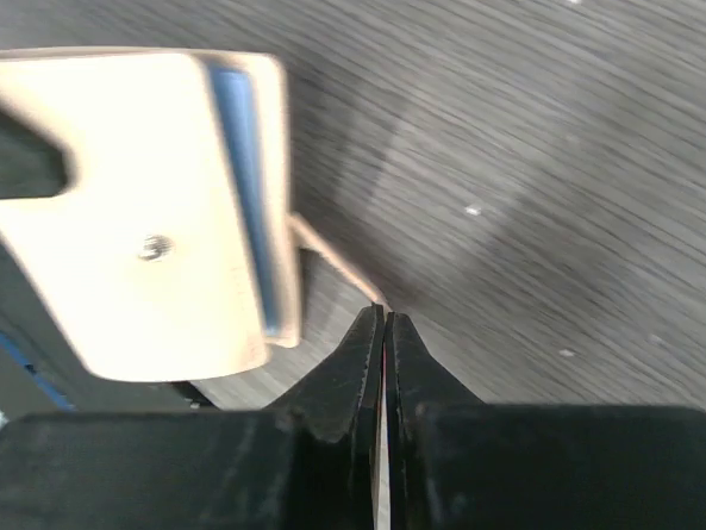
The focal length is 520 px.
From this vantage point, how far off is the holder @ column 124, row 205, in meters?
about 0.14 meters
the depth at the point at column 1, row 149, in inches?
about 5 inches
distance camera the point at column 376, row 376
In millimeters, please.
about 96 millimeters
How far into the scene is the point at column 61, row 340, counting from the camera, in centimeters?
about 27 centimeters
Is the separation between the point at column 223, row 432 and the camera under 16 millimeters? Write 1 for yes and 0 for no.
0
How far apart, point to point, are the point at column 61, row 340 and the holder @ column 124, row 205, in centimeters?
about 16 centimeters
